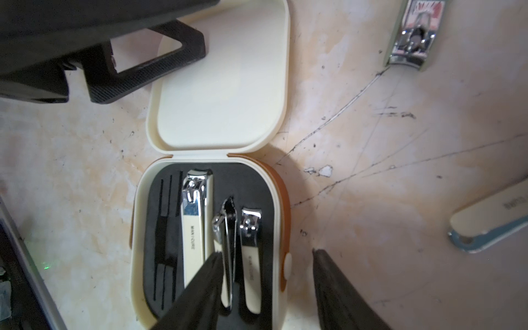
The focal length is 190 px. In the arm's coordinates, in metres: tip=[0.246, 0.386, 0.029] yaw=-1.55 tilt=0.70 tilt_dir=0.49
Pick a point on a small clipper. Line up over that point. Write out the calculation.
Small clipper: at (251, 257)
Where the gripper would land: (266, 267)
Offset right in the image ≈ -0.007 m
Offset up in the image ≈ 0.004 m
Image right, in the arm's axes = (cos(yaw), sin(yaw)) = (cos(-1.55), sin(-1.55)) = (0.021, -1.000)
Image up, in the arm's axes = (-sin(yaw), cos(yaw)) = (1.000, 0.021)
Move = offset right * image right + offset up * image up = -0.007 * (0.021, -1.000) + 0.004 * (1.000, 0.021) = (0.004, 0.007) m
New position = tip + move = (0.246, 0.386) + (0.004, 0.007) = (0.250, 0.393) m
Length of the move = sqrt(0.004^2 + 0.007^2) = 0.008 m
Lined up before the move (within 0.02 m)? 0.008 < 0.02, so yes
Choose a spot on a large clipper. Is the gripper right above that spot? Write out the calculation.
Large clipper: at (194, 228)
Where the gripper would land: (266, 267)
Offset right in the image ≈ -0.042 m
Offset up in the image ≈ 0.016 m
Image right, in the arm's axes = (cos(yaw), sin(yaw)) = (cos(-1.55), sin(-1.55)) = (0.021, -1.000)
Image up, in the arm's axes = (-sin(yaw), cos(yaw)) = (1.000, 0.021)
Move = offset right * image right + offset up * image up = -0.042 * (0.021, -1.000) + 0.016 * (1.000, 0.021) = (0.015, 0.042) m
New position = tip + move = (0.246, 0.386) + (0.015, 0.042) = (0.261, 0.428) m
Length of the move = sqrt(0.015^2 + 0.042^2) = 0.045 m
Lined up (within 0.02 m)? 0.045 >= 0.02, so no
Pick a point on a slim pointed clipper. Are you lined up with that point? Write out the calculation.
Slim pointed clipper: at (228, 243)
Where the gripper would land: (266, 267)
Offset right in the image ≈ -0.022 m
Offset up in the image ≈ 0.009 m
Image right, in the arm's axes = (cos(yaw), sin(yaw)) = (cos(-1.55), sin(-1.55)) = (0.021, -1.000)
Image up, in the arm's axes = (-sin(yaw), cos(yaw)) = (1.000, 0.021)
Move = offset right * image right + offset up * image up = -0.022 * (0.021, -1.000) + 0.009 * (1.000, 0.021) = (0.009, 0.022) m
New position = tip + move = (0.246, 0.386) + (0.009, 0.022) = (0.255, 0.408) m
Length of the move = sqrt(0.009^2 + 0.022^2) = 0.024 m
Lined up (within 0.02 m)? 0.024 >= 0.02, so no
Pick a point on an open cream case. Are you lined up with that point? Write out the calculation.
Open cream case: at (140, 217)
Where the gripper would land: (266, 267)
Offset right in the image ≈ -0.091 m
Offset up in the image ≈ 0.020 m
Image right, in the arm's axes = (cos(yaw), sin(yaw)) = (cos(-1.55), sin(-1.55)) = (0.021, -1.000)
Image up, in the arm's axes = (-sin(yaw), cos(yaw)) = (1.000, 0.021)
Move = offset right * image right + offset up * image up = -0.091 * (0.021, -1.000) + 0.020 * (1.000, 0.021) = (0.018, 0.091) m
New position = tip + move = (0.246, 0.386) + (0.018, 0.091) = (0.264, 0.477) m
Length of the move = sqrt(0.018^2 + 0.091^2) = 0.093 m
Lined up (within 0.02 m)? 0.093 >= 0.02, so no
